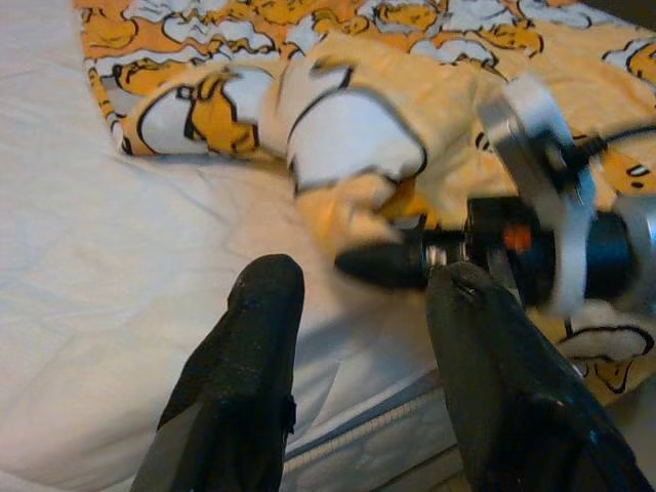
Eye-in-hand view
- For this image, determine the depth of pixel (21, 351).
(A) 18.7 centimetres
(B) 30.1 centimetres
- B
- Would you say pixel (600, 300) or pixel (137, 398) is farther from the camera?
(A) pixel (600, 300)
(B) pixel (137, 398)
- B
- pixel (276, 96) further than 20 centimetres from cam
(A) No
(B) Yes
- B
- For this image, determine the depth of pixel (71, 119).
(A) 87.0 centimetres
(B) 50.8 centimetres
- B
- Check whether the distance from the camera to pixel (217, 385) exceeds 15 centimetres.
(A) No
(B) Yes
- A
- How much is the distance from pixel (71, 119) to pixel (600, 300)?
(A) 26.5 centimetres
(B) 57.1 centimetres
- B
- What depth does the camera see pixel (253, 74) at?
(A) 44.6 centimetres
(B) 86.2 centimetres
- A
